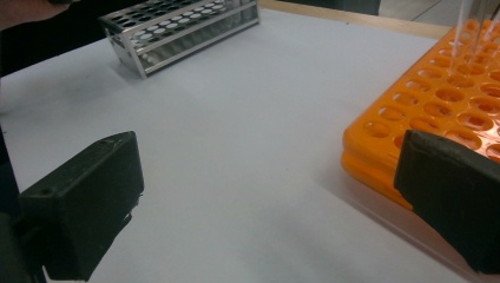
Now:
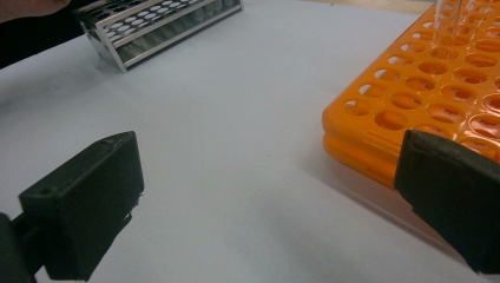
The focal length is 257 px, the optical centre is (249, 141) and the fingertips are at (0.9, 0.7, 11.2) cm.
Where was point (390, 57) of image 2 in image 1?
[408, 81]
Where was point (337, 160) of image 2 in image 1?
[355, 178]
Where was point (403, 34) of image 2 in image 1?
[420, 60]
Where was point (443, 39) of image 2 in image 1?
[459, 67]
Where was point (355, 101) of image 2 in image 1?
[373, 123]
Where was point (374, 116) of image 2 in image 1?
[393, 139]
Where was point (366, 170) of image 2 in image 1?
[383, 189]
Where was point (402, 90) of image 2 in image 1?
[420, 115]
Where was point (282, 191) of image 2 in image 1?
[300, 205]
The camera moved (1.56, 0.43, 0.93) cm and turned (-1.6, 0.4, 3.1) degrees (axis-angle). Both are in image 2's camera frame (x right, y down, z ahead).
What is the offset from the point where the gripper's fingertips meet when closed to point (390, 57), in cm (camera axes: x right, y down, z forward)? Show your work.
Match in image 1: (408, 81)
Lens distortion: small
Without the rotation = (408, 81) rotated by (1.6, -0.4, -3.1) degrees = (403, 65)
Parallax in x = 403 - 390 = 13 px
Pixels from centre = 403 - 249 = 154 px
Depth = (focal length * move right - pixels from centre * move ahead) / parallax = (257 * 1.56 - 154 * 0.93) / 13 = (400.92 - 143.22) / 13 = 257.7 / 13 = 19.8 cm
Right of the camera = (x - centre x) * depth / focal length = (390 - 249) * 19.8 / 257 = 10.9 cm
Down from the camera = (y - centre y) * depth / focal length = (57 - 141) * 19.8 / 257 = -6.5 cm
Offset = (right, down, depth) - fingertips = (10.9, -6.5, 19.8) - (0.9, 0.7, 11.2) = (10.0, -7.2, 8.6) cm
Between the fingers? no
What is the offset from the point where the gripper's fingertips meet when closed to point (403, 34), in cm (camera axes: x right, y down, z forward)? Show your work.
Match in image 1: (420, 60)
Lens distortion: small
Without the rotation = (420, 60) rotated by (1.6, -0.4, -3.1) degrees = (414, 43)
Parallax in x = 414 - 403 = 11 px
Pixels from centre = 414 - 249 = 165 px
Depth = (focal length * move right - pixels from centre * move ahead) / parallax = (257 * 1.56 - 165 * 0.93) / 11 = (400.92 - 153.45) / 11 = 247.47 / 11 = 22.5 cm
Right of the camera = (x - centre x) * depth / focal length = (403 - 249) * 22.5 / 257 = 13.5 cm
Down from the camera = (y - centre y) * depth / focal length = (34 - 141) * 22.5 / 257 = -9.4 cm
Offset = (right, down, depth) - fingertips = (13.5, -9.4, 22.5) - (0.9, 0.7, 11.2) = (12.6, -10.1, 11.3) cm
Between the fingers? no
